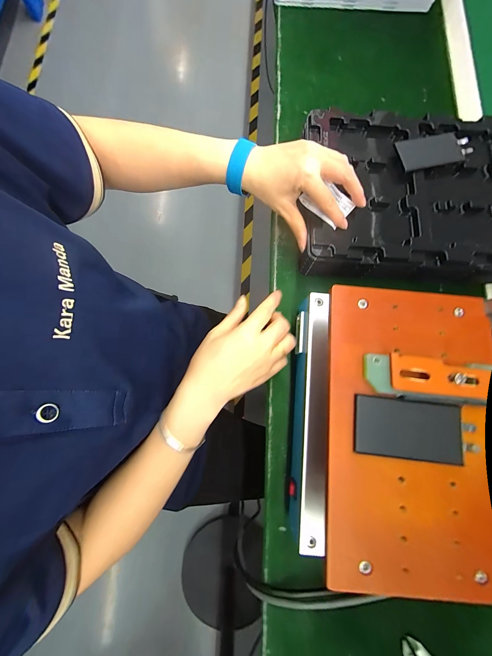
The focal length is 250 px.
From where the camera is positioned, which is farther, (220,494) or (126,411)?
(220,494)

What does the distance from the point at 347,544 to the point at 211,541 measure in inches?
44.35

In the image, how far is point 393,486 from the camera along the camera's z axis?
0.192 meters

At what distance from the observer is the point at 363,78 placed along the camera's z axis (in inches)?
16.52

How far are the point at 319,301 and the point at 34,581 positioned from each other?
0.341 m

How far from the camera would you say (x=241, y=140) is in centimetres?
29.0

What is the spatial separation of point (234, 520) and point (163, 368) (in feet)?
3.171

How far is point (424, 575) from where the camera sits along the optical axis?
0.589ft

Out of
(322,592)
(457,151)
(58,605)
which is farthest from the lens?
(457,151)

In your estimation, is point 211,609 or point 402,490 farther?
point 211,609

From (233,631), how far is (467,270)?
116.5cm

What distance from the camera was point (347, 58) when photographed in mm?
424

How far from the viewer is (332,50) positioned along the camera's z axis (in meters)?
0.424

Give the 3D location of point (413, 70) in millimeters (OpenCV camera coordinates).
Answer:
(277, -428, 413)

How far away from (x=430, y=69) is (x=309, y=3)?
255 millimetres

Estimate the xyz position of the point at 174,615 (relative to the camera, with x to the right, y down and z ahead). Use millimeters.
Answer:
(-248, 993, 860)

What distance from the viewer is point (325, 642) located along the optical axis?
269 mm

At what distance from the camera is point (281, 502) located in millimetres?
289

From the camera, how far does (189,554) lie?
3.332 feet

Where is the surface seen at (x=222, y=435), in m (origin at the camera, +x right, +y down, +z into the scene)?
(-0.050, 0.225, 0.523)

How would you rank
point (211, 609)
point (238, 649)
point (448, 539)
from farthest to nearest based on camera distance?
point (211, 609) → point (238, 649) → point (448, 539)

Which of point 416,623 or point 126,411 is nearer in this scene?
point 126,411

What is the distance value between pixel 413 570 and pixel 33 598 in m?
0.285
